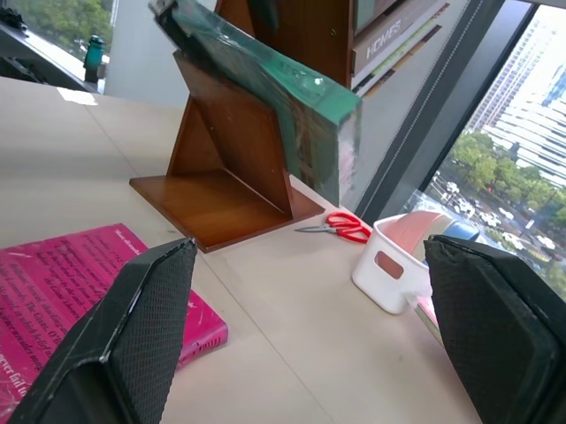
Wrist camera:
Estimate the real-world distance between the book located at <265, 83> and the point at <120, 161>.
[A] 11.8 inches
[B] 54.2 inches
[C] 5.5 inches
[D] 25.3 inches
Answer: [A]
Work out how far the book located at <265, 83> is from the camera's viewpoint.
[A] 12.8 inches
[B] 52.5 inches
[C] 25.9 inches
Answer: [A]
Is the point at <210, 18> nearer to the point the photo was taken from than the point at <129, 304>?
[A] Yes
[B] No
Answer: [B]
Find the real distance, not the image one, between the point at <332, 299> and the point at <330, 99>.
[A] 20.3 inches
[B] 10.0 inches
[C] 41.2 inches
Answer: [B]
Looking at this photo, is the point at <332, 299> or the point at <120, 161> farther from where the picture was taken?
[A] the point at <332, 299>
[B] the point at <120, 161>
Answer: [B]
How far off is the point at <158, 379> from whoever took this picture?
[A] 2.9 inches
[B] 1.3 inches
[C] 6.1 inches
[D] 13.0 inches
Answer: [A]
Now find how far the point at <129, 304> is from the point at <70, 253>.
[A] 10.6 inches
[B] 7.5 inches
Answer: [A]
